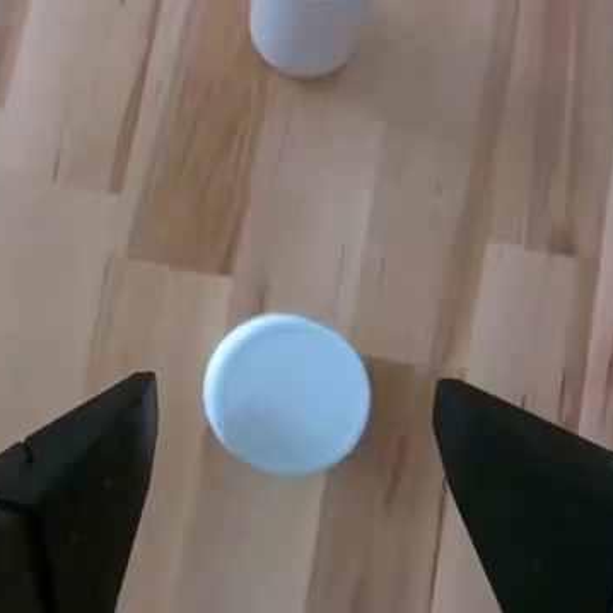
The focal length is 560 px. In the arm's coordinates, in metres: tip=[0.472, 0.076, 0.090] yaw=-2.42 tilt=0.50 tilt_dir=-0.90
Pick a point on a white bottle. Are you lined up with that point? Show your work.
White bottle: at (287, 391)
Going straight down, the gripper lands at: (299, 405)
Offset right in the image ≈ -0.002 m
Offset up in the image ≈ 0.003 m
Image right, in the arm's axes = (cos(yaw), sin(yaw)) = (cos(-2.42), sin(-2.42)) = (-0.751, -0.661)
Image up, in the arm's axes = (-sin(yaw), cos(yaw)) = (0.661, -0.751)
Move = offset right × image right + offset up × image up = -0.002 × (-0.751, -0.661) + 0.003 × (0.661, -0.751) = (0.003, -0.001) m
Target = tip + move = (0.472, 0.076) + (0.003, -0.001) = (0.475, 0.075) m
Distance to move = √(0.003² + (-0.001)²) = 0.003 m
Lined up (within 0.02 m)? 0.003 < 0.02, so yes
